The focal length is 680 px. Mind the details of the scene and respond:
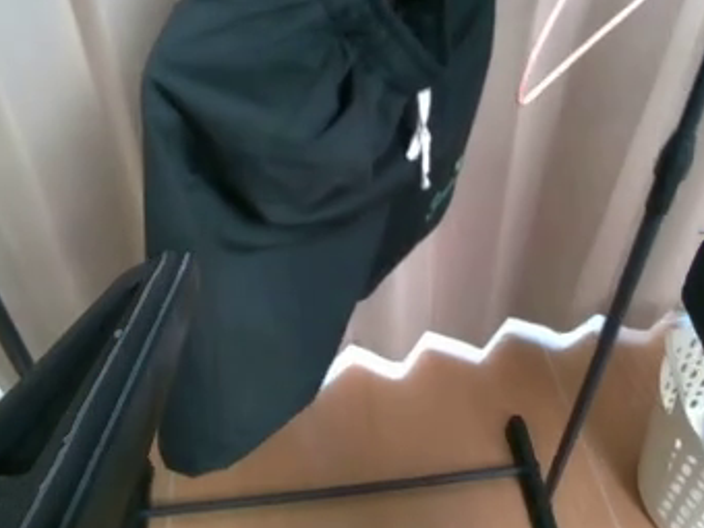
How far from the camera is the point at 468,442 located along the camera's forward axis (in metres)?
1.33

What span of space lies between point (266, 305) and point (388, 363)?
35.59 inches

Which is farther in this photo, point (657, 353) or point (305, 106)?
point (657, 353)

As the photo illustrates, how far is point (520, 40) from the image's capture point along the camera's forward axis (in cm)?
97.7

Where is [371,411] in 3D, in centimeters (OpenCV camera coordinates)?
(4.1, 30.5, 139.1)

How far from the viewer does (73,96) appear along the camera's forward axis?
0.95 metres

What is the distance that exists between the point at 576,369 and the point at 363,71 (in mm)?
1122

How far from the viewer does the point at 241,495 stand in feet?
4.13

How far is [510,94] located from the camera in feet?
3.39

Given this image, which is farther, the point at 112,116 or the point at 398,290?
the point at 398,290

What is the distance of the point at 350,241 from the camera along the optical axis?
652mm

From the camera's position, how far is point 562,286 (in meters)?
1.37

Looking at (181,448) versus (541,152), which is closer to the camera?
(181,448)

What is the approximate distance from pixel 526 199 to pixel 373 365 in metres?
0.50

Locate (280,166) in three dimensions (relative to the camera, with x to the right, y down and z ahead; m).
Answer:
(-0.049, -0.066, 0.472)

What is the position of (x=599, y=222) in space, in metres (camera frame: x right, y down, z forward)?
(0.463, -0.078, 1.249)

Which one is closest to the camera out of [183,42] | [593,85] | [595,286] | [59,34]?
[183,42]

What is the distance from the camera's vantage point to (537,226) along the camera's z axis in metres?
1.29

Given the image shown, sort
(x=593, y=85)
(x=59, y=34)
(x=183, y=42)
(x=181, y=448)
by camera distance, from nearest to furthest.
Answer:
(x=183, y=42) < (x=181, y=448) < (x=59, y=34) < (x=593, y=85)

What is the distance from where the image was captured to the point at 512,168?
111.7 centimetres

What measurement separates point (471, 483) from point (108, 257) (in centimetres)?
77.3

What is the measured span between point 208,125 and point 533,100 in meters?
0.74

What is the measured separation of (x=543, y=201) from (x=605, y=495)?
0.57 metres
